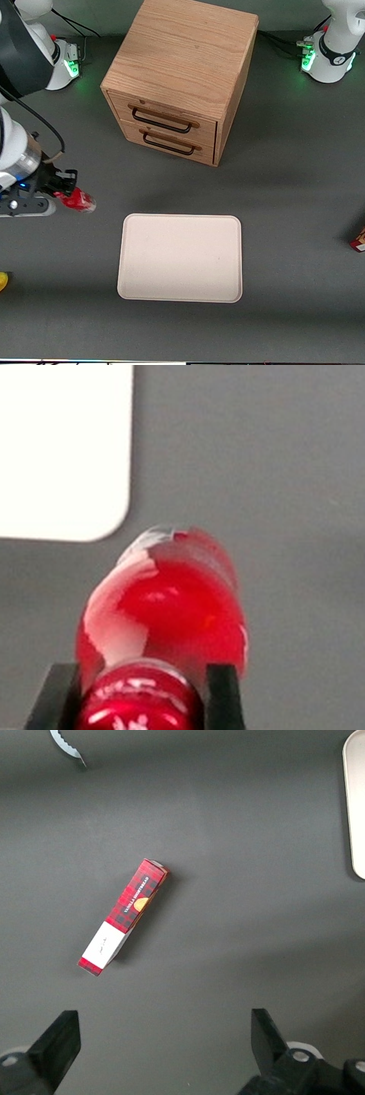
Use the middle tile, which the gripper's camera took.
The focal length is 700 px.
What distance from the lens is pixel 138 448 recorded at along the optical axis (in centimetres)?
51.1

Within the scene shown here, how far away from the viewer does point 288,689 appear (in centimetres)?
55.6

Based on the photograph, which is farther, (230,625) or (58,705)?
(230,625)

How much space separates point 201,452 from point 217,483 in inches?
1.02

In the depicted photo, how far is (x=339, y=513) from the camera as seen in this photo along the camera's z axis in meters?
0.521

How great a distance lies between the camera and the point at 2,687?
1.837ft

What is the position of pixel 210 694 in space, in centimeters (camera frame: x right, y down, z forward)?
(0.5, 2.8, 14.0)

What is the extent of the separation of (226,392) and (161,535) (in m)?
0.288

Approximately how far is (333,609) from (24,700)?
0.821 feet

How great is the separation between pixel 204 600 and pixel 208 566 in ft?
0.088

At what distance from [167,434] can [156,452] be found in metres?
0.016

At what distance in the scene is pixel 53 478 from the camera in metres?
0.516

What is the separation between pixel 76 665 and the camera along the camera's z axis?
0.514 feet

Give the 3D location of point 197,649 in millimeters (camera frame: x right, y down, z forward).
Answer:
(4, 24, 174)

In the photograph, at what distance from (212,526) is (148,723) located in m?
0.395

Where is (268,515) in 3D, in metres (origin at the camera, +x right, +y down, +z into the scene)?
(0.064, -0.024, 0.522)

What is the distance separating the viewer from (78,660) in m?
0.177

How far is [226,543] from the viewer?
0.527 m

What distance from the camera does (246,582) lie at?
53.5 cm
